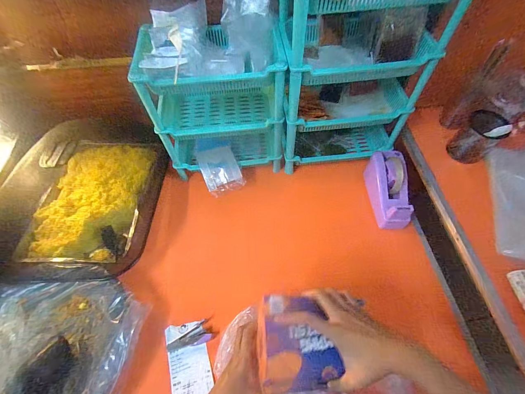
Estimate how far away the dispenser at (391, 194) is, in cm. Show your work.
Edges: (381, 151), (394, 229)
True size ≈ 20.4 cm
Apparent size = √((394 - 381)² + (229 - 151)²) = 79 px
Focal length ≈ 270 px
Depth = focal length · true size / apparent size = 270 · 20.4 / 79 = 69.7 cm
